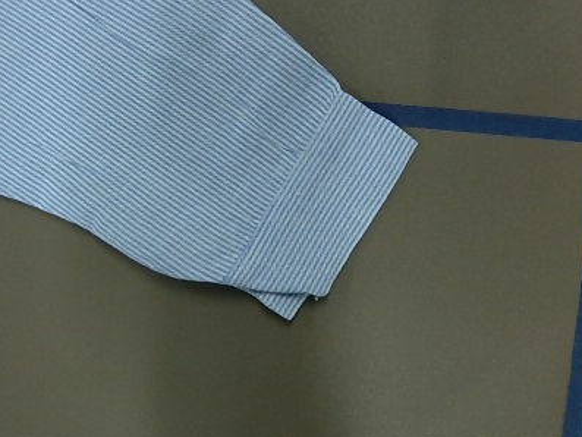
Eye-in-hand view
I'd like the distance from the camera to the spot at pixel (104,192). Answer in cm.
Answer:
32.8
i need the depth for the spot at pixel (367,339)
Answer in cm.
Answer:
33.0
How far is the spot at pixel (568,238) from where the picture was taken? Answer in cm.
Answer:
31.9
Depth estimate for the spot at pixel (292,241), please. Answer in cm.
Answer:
32.3
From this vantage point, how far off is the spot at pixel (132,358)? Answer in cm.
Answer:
33.9
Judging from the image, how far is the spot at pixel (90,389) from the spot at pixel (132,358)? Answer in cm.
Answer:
2.8
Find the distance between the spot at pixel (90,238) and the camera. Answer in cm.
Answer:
33.6
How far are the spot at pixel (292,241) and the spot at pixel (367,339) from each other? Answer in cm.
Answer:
5.9
